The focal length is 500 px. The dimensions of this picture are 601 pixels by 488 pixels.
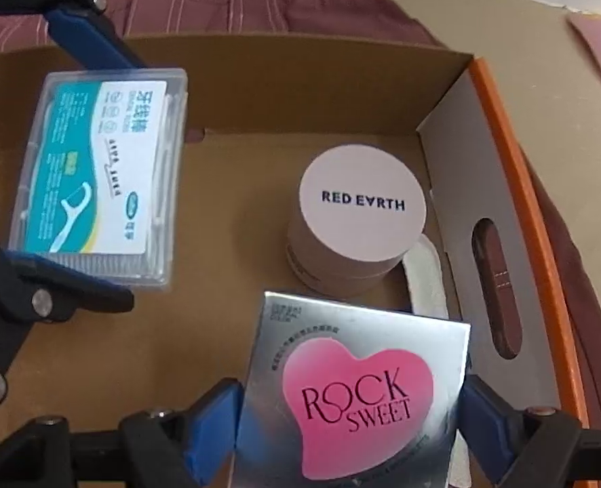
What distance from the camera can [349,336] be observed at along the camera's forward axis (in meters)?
0.138

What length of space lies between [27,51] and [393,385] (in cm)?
20.4

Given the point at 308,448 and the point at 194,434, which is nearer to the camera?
the point at 194,434

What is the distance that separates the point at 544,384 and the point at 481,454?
93 millimetres

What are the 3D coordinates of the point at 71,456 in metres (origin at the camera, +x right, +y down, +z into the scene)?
(-0.041, 0.036, 0.076)

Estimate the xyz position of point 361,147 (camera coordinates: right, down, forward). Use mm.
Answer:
(26, -42, 217)

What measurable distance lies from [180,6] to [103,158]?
0.183m

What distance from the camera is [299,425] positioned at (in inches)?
5.16

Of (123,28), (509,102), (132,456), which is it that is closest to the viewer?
(132,456)

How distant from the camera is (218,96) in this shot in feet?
0.798

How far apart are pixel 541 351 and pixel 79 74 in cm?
21.0

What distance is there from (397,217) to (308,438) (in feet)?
0.353

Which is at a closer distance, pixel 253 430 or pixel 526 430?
pixel 526 430

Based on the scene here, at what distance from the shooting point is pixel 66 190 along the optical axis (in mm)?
156

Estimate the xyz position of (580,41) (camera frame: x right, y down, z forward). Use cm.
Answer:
(24.6, -18.7, 37.9)

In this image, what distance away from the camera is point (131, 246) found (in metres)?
0.154

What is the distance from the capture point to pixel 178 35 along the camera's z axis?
204 mm

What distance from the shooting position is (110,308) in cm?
15.4

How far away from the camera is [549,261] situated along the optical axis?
18.7cm

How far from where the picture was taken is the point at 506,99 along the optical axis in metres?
0.327

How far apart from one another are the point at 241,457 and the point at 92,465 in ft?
0.177

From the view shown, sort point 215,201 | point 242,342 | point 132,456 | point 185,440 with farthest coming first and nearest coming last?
point 215,201 > point 242,342 > point 185,440 > point 132,456

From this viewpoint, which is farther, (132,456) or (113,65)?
(113,65)
